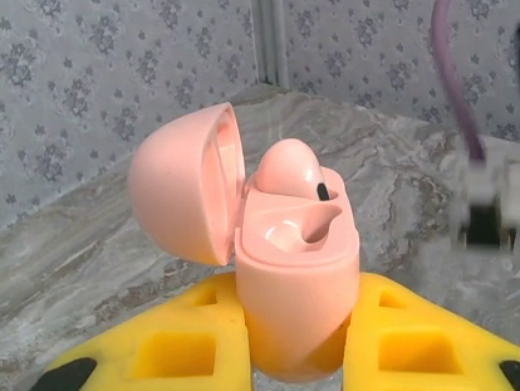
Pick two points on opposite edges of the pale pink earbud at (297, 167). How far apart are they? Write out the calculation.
Physical size: about 1.2 cm
Edges: (260, 163), (322, 171)
Size in pixels = sqrt((322 - 260)^2 + (171 - 163)^2) = 63 px
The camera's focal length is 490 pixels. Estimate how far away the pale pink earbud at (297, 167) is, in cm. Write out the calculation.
Distance = focal length * physical size / size in pixels = 490 * 1.2 / 63 = 9.3 cm
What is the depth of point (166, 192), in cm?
7.3
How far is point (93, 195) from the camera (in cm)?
60.1
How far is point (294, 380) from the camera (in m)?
0.079
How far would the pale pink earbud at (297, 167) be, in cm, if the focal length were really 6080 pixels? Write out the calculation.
Distance = focal length * physical size / size in pixels = 6080 * 1.2 / 63 = 115.8 cm
